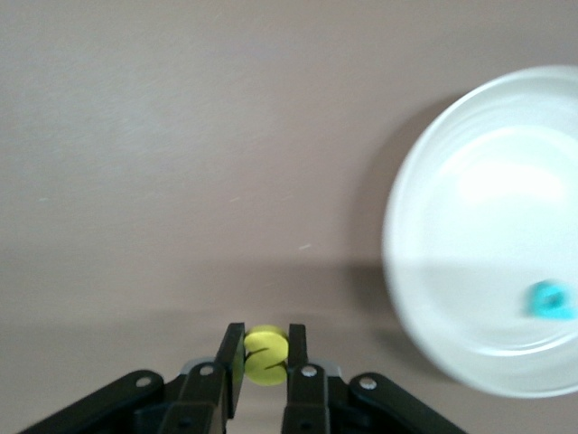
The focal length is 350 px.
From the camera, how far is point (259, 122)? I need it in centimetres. 21.6 centimetres
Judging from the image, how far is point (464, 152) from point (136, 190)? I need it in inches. 8.1 inches
